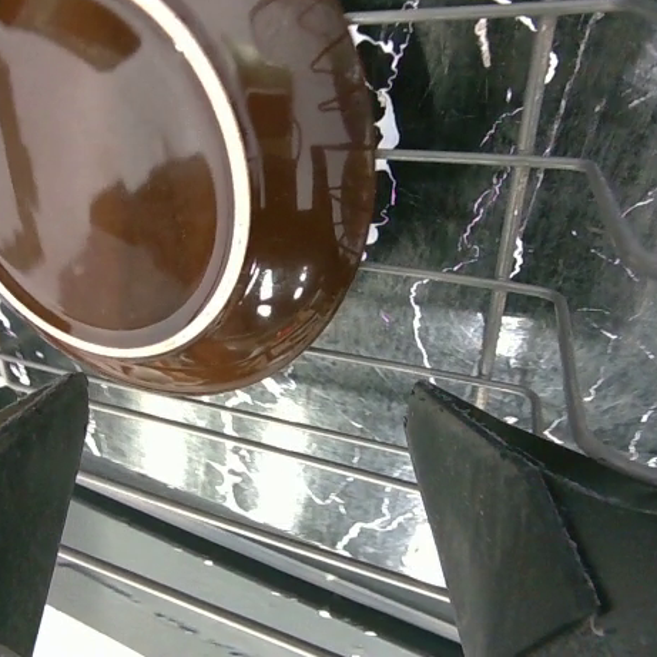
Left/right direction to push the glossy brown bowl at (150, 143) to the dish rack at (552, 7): right.
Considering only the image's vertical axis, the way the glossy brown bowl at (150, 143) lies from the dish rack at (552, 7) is down.
